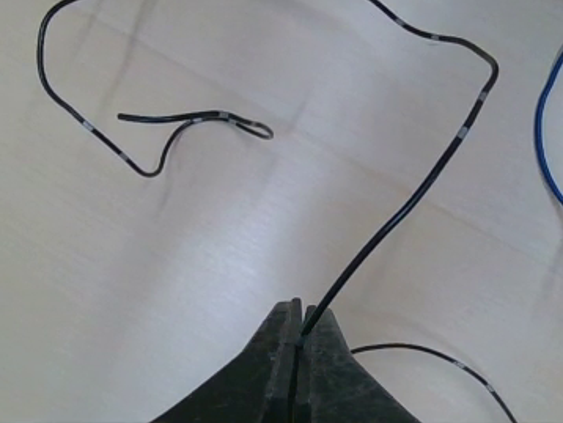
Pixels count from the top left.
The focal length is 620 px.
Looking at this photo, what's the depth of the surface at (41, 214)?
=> 8 inches.
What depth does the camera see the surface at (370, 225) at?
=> 8 inches.
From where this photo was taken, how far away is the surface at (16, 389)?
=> 9 inches.
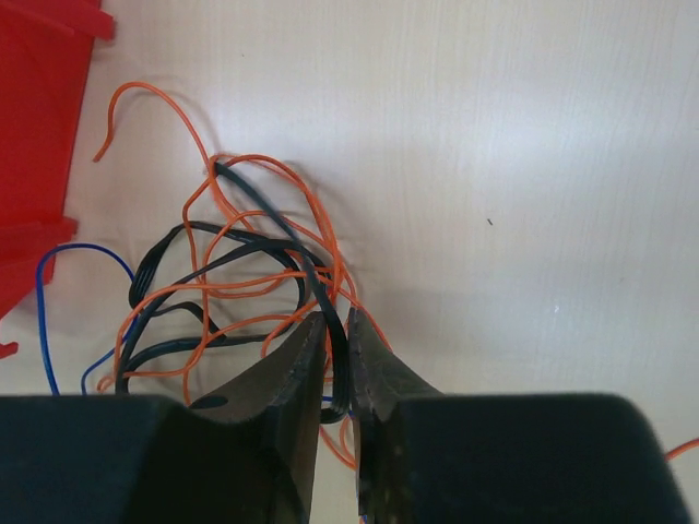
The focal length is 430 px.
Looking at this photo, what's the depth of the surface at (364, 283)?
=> 7 inches.
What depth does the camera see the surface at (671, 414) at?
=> 7 inches.
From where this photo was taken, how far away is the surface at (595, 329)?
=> 7 inches.
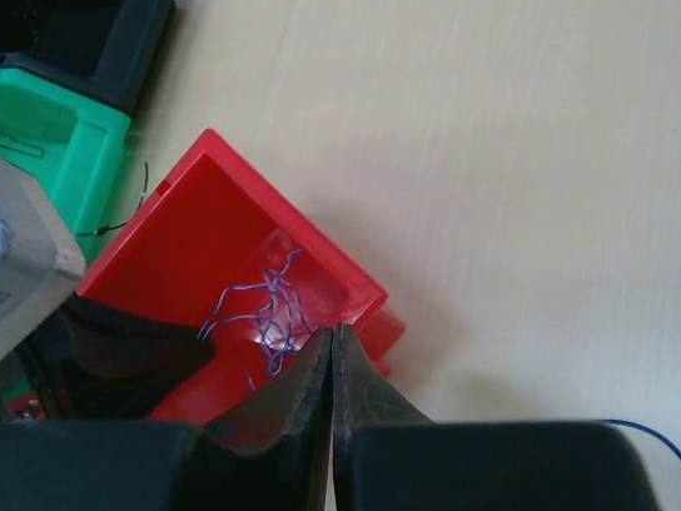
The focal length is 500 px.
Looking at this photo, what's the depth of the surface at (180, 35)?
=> 15 inches.
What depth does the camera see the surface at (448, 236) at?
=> 10 inches.
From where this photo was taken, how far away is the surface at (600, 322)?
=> 8 inches.
